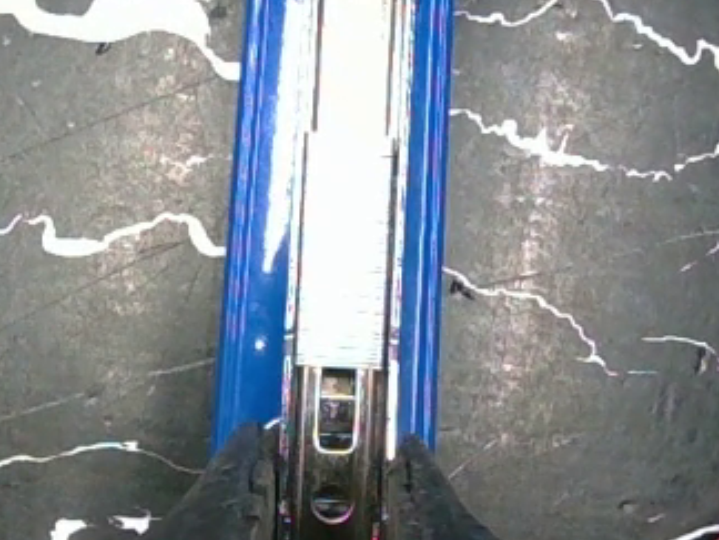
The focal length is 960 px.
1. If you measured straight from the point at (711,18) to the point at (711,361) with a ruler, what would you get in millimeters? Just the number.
60
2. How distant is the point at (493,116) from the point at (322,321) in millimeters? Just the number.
56
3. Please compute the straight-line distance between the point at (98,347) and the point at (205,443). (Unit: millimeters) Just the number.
24
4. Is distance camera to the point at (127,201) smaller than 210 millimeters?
Yes
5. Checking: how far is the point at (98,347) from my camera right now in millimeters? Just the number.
158
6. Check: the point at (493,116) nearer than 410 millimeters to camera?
Yes
